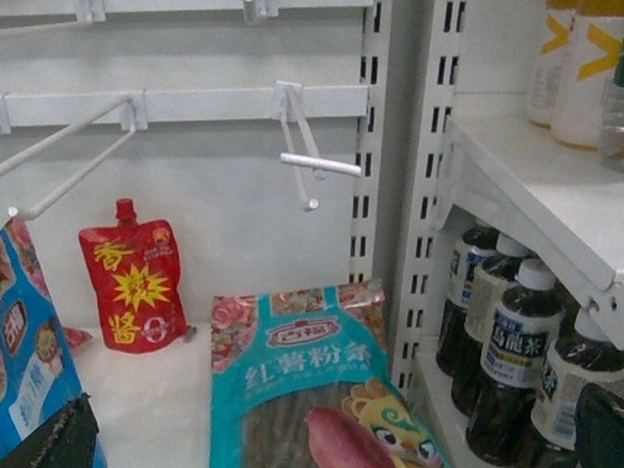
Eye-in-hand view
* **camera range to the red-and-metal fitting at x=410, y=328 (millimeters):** No red-and-metal fitting in view
* **the spot at pixel x=195, y=108 camera depth (millimeters):** 571
* **distance the turquoise noodle bag at x=339, y=452 to the spot at pixel x=613, y=461 (millimeters):** 376
